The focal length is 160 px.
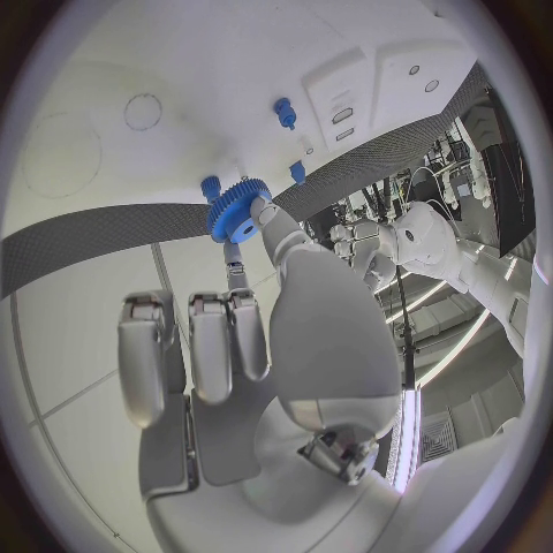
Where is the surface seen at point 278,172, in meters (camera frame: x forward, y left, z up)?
(0.211, -0.010, 0.124)

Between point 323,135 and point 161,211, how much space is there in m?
0.21

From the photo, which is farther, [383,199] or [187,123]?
[383,199]

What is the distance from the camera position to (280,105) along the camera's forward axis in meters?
0.10

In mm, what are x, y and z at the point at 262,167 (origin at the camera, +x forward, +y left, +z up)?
(182, 12, 112)

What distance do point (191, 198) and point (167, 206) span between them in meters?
0.03

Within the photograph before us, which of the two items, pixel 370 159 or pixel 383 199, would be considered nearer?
pixel 370 159

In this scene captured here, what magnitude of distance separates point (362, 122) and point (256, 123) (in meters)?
0.14

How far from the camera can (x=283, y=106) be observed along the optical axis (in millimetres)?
96

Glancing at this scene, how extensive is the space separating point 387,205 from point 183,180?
81.6 cm

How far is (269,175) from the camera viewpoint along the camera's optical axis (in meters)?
0.21

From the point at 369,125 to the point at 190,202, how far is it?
25.0 centimetres

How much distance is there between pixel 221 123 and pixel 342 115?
122mm

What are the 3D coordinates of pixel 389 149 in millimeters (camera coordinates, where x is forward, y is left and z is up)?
(236, -257, 222)

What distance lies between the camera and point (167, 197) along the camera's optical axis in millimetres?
144

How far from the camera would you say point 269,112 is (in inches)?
4.07

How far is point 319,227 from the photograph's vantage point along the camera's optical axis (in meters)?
1.74

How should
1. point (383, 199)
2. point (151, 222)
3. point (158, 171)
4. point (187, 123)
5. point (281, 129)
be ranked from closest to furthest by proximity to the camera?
1. point (187, 123)
2. point (158, 171)
3. point (281, 129)
4. point (151, 222)
5. point (383, 199)

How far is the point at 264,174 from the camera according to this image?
0.657 ft

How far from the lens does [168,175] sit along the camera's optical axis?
116 millimetres

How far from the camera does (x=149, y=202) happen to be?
0.430 feet

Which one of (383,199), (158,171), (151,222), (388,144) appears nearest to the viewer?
(158,171)

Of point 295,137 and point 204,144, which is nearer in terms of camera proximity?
point 204,144
